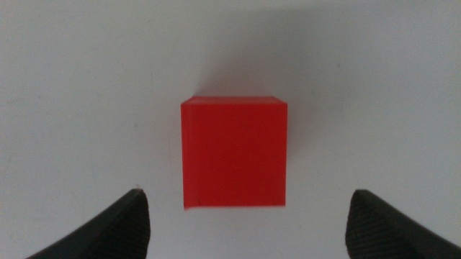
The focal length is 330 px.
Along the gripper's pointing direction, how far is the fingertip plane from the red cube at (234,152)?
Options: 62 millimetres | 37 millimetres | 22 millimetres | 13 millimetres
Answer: 37 millimetres
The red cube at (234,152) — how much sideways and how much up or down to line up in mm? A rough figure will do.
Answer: 5 millimetres to the left / 8 millimetres up
